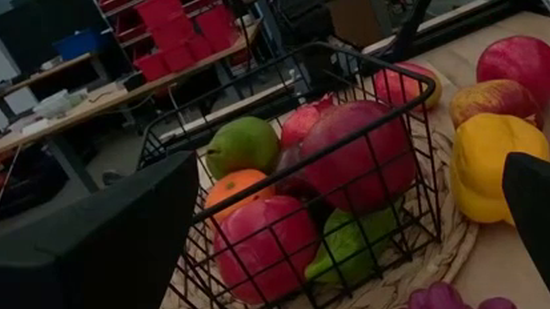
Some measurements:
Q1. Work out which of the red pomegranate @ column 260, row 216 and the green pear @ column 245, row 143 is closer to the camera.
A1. the red pomegranate

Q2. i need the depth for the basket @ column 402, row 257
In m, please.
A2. around 0.323 metres

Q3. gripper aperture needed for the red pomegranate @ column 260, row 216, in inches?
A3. around 2.8 inches

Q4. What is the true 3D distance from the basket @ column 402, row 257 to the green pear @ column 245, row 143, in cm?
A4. around 19.8 centimetres

